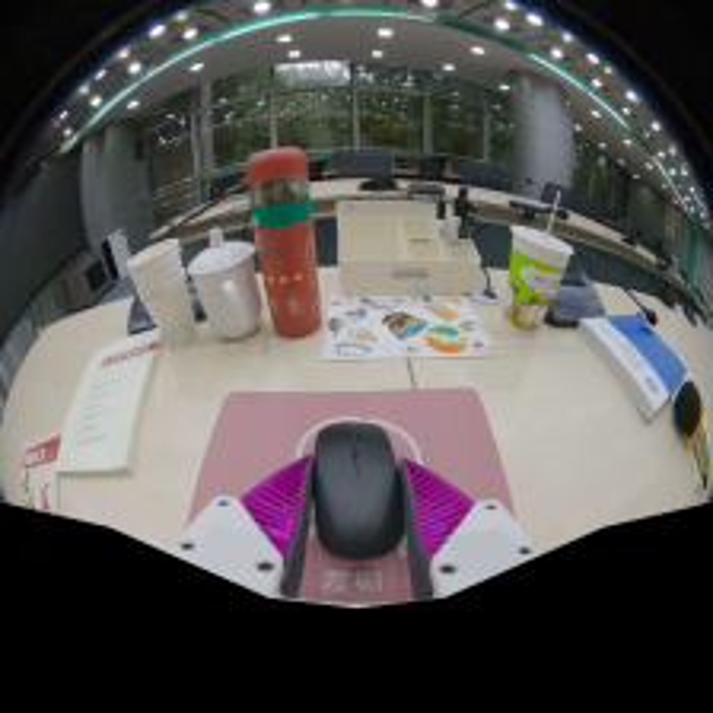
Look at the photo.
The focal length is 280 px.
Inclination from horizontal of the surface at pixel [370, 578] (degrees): 0
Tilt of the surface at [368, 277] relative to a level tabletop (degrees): 86
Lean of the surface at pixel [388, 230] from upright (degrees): 54
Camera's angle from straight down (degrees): 48
